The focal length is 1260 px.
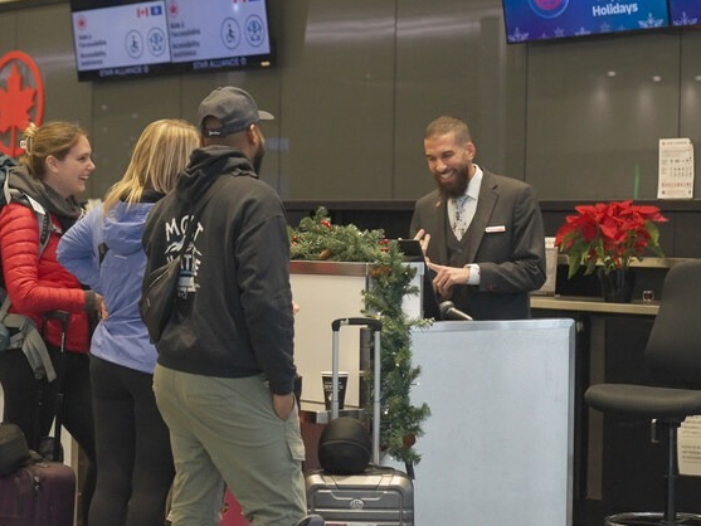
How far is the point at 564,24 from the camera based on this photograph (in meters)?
5.91

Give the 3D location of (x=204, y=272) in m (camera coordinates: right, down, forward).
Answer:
(-0.32, 0.02, 2.71)

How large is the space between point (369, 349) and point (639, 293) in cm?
251

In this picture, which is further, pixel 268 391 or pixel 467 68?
pixel 467 68

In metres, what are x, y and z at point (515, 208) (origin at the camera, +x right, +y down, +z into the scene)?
(0.55, -0.18, 4.25)

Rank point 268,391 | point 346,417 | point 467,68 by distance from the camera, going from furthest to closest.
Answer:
point 467,68 → point 346,417 → point 268,391

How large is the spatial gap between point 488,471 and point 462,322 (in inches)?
17.4

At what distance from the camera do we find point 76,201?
4.05 metres

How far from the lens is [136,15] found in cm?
786

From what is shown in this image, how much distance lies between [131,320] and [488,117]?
347 centimetres

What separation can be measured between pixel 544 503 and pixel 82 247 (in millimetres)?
1530

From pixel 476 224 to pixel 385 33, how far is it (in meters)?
2.82

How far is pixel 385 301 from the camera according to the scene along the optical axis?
3.41 m

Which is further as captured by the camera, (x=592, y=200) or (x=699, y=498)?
(x=592, y=200)

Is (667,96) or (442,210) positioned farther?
(667,96)

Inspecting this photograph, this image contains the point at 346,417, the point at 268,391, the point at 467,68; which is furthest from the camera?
the point at 467,68

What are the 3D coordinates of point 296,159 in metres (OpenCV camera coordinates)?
(-0.31, -0.60, 7.27)

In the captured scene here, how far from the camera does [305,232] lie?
145 inches

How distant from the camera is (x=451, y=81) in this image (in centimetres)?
656

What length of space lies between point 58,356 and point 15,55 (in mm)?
5404

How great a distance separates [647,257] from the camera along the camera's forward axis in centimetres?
551

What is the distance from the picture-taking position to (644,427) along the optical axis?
4.96 meters

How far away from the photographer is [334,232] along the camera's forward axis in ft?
11.7
